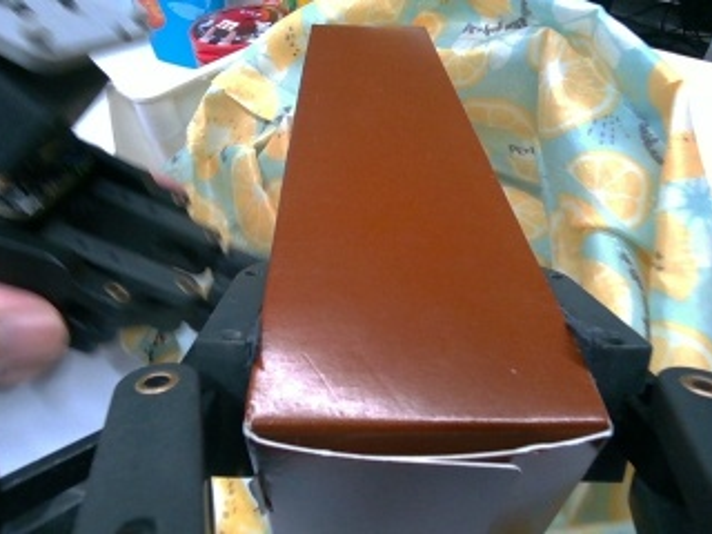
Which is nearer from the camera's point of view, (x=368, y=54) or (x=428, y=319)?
(x=428, y=319)

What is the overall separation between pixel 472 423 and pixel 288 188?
6.4 cm

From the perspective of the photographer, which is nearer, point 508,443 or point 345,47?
point 508,443

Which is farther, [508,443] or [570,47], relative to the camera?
[570,47]

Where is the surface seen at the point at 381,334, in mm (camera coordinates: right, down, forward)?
(4, 10, 74)

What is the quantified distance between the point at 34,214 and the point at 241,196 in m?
0.090

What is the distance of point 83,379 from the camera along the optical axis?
0.718 feet

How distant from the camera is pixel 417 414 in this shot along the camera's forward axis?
6.4cm

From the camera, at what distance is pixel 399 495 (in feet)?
0.224

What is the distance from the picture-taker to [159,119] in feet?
0.778

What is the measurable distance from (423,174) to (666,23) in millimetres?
2234

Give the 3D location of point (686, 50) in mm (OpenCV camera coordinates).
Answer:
(1156, -760, 1680)

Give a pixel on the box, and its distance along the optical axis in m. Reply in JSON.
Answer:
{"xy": [397, 223], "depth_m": 0.095}

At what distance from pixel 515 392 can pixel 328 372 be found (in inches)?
1.03

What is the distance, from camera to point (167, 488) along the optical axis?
0.161ft

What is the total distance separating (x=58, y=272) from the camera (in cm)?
14.0

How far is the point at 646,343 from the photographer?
7.1cm

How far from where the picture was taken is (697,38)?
171.0cm
